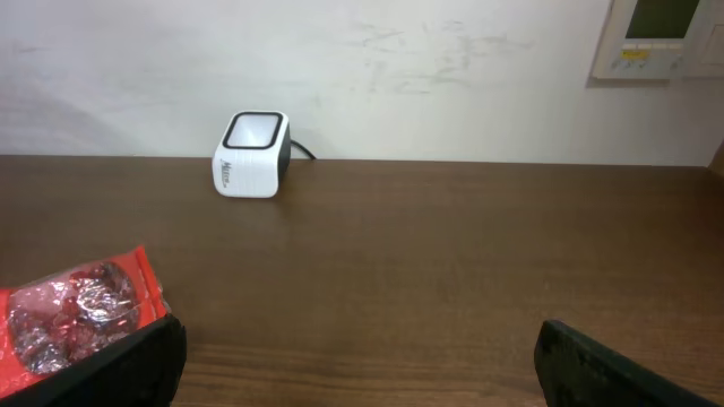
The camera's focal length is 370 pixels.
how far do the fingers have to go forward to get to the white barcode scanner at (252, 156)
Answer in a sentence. Projected onto the approach axis, the distance from the fingertips to the white barcode scanner at (252, 156) comes to 15.6 in.
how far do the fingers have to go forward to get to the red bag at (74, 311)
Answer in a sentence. Projected onto the approach axis, the distance from the fingertips to the red bag at (74, 311) comes to 5.3 in.
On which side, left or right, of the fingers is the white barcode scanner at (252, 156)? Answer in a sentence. To reach the white barcode scanner at (252, 156), the hand has to go left.
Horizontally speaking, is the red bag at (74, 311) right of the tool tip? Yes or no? no
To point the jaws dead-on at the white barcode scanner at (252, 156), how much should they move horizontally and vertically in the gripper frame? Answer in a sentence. The sideways and vertical offset from the gripper's axis to the white barcode scanner at (252, 156) is 5.7 in left and 3.0 in down.
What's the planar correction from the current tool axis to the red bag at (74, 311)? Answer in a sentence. The alignment correction needed for the red bag at (74, 311) in the gripper's frame is 8.2 in left and 4.4 in down.
